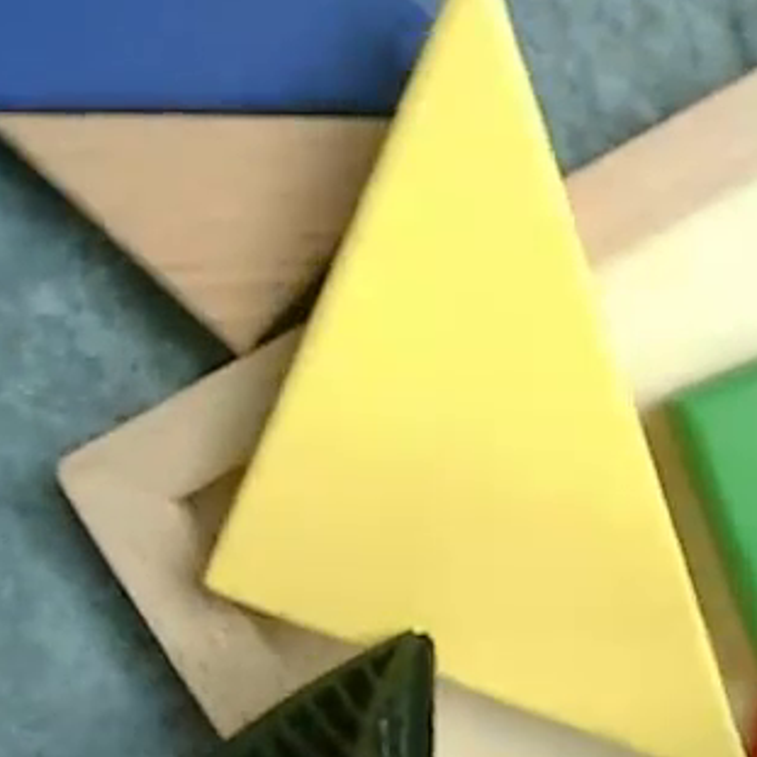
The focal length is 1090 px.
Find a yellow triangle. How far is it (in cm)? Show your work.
Position in the image: (451, 483)
Edges: (243, 483), (614, 364)
Size in pixels = sqrt((614 - 243)**2 + (483 - 364)**2) = 390 px
Real size ~ 3.9 cm
Distance from the camera = focal length * real size / size in pixels = 1090 * 3.9 / 390 = 10.9 cm
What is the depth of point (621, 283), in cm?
12.5
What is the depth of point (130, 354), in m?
0.124
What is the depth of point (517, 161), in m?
0.100
